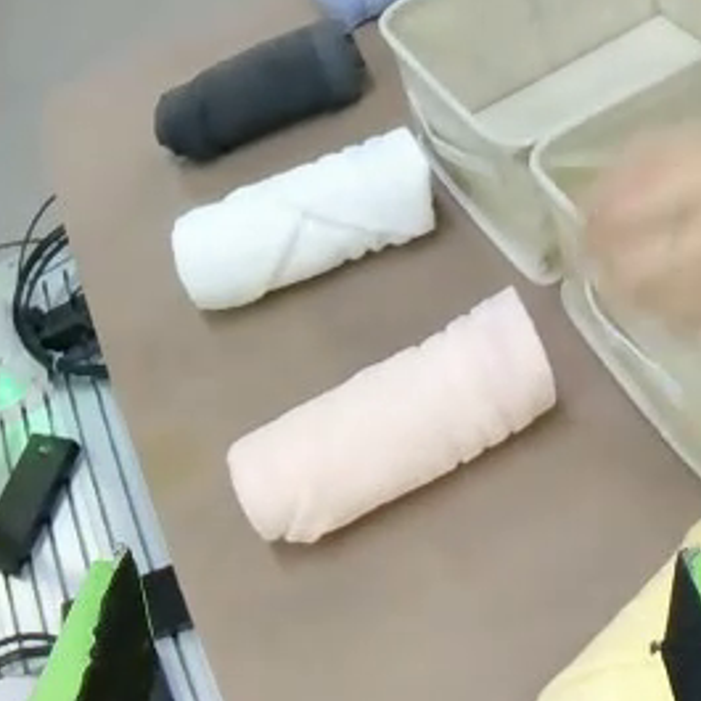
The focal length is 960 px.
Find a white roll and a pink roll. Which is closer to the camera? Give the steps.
White roll: pixel (284, 228), depth ≈ 73.2 cm
Pink roll: pixel (424, 411), depth ≈ 59.1 cm
Compare the depths: 59.1 < 73.2
Closer: pink roll
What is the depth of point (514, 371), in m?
0.593
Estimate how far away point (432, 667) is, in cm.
55.3
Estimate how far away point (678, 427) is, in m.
0.565
